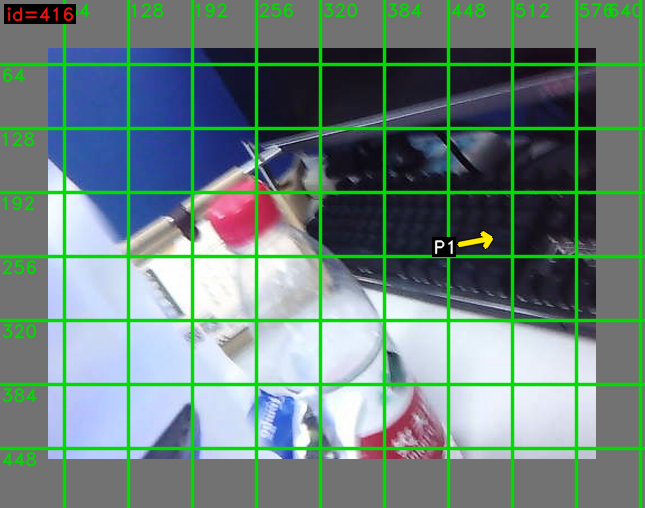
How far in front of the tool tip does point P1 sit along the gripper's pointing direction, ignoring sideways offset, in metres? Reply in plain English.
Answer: 0.28 metres forward.
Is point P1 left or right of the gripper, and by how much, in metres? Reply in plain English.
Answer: Around 0.16 metres to the right.
